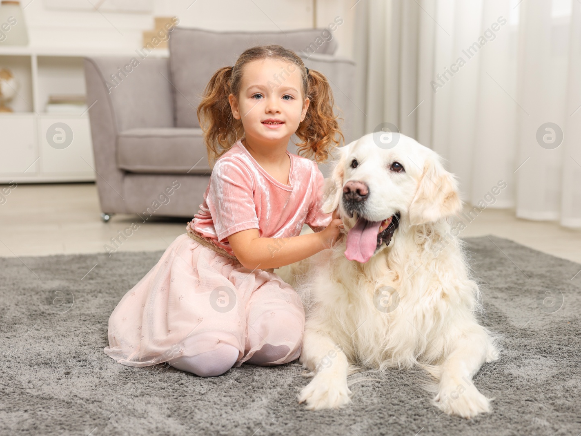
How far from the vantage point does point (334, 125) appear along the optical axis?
1708mm

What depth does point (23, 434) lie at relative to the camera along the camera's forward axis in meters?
1.03

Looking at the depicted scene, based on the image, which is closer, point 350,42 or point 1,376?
point 1,376

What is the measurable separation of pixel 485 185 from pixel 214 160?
2515 millimetres

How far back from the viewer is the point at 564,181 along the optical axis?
298cm

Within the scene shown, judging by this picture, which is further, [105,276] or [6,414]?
[105,276]

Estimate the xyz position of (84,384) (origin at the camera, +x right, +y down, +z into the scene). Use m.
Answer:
(-0.47, 0.38, 1.25)

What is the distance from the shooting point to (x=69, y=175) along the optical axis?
18.2 ft

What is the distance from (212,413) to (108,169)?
101 inches

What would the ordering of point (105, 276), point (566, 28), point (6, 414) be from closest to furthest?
point (6, 414) < point (105, 276) < point (566, 28)

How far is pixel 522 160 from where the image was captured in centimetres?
333

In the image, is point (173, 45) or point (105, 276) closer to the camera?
point (105, 276)

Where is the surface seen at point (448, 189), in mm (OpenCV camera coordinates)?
(374, -67, 1270)

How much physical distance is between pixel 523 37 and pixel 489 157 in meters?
0.80

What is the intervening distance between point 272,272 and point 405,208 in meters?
0.50

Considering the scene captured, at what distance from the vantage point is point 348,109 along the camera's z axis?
3211 millimetres

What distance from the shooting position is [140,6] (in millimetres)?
5835

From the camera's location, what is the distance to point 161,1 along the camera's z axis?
5888 millimetres

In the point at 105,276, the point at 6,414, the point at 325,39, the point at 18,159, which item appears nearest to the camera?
the point at 6,414

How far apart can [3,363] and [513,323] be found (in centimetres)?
143

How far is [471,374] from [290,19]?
551 centimetres

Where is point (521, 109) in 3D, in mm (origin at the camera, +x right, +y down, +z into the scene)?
(1451, -679, 3355)

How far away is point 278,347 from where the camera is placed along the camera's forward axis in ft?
4.37
